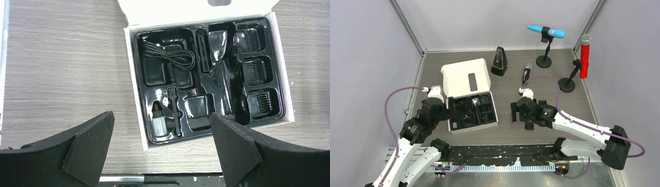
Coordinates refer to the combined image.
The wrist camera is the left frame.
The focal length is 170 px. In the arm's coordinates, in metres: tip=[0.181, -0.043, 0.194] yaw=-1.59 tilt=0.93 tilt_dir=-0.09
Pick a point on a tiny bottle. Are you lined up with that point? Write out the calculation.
Tiny bottle: at (158, 122)
Spot straight below the gripper: (154, 108)
Error right in the image ≈ 0.007 m
Error up in the image ≈ -0.023 m
Image right, in the arm's axes = (cos(yaw), sin(yaw)) = (cos(-1.59), sin(-1.59)) = (-0.019, -1.000)
Image up, in the arm's axes = (-sin(yaw), cos(yaw)) = (1.000, -0.019)
Move = error right × image right + error up × image up = 0.007 × (-0.019, -1.000) + (-0.023) × (1.000, -0.019) = (-0.023, -0.007) m
Target = tip + move = (0.181, -0.043) + (-0.023, -0.007) = (0.158, -0.050) m
Length of the move = √((-0.023)² + (-0.007)²) = 0.024 m
Lined up (within 0.02 m)? 0.024 ≥ 0.02, so no
